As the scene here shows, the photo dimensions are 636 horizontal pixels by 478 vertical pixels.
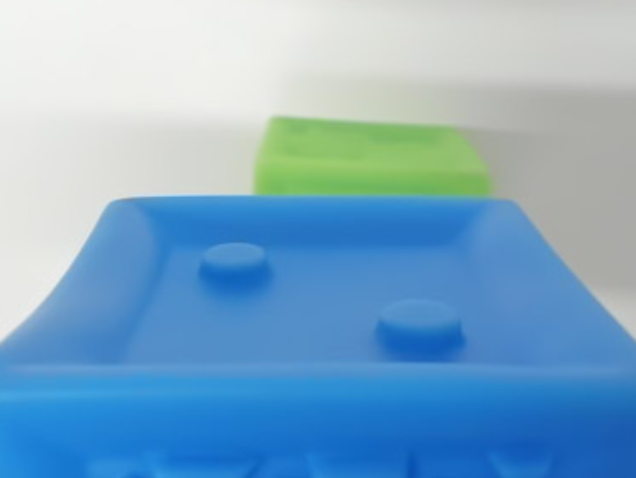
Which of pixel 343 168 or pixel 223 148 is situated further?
pixel 223 148

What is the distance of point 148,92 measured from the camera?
9.41 inches

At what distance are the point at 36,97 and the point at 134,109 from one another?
0.027 m

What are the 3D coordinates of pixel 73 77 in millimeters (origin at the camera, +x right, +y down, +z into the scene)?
(-67, -45, 238)

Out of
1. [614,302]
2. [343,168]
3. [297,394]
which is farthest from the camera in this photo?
[614,302]

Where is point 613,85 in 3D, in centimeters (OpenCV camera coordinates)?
(8.1, -4.2, 23.6)

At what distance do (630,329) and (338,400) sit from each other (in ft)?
0.693

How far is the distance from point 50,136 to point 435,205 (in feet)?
0.532

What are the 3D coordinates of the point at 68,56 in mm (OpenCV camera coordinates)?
(-68, -50, 236)

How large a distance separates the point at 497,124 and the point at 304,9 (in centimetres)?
6.3

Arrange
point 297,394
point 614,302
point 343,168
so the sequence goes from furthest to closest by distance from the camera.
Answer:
point 614,302, point 343,168, point 297,394

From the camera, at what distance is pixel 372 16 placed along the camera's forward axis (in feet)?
0.760

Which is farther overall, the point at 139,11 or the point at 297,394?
the point at 139,11

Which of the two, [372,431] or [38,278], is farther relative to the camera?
[38,278]

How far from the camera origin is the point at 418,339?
0.259 ft

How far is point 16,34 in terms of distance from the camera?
0.770 ft

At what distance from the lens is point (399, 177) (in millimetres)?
194

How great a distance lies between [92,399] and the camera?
70mm

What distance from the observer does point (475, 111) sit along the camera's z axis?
0.239 m

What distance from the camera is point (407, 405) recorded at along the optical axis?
0.071 m

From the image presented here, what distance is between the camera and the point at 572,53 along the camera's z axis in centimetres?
23.4
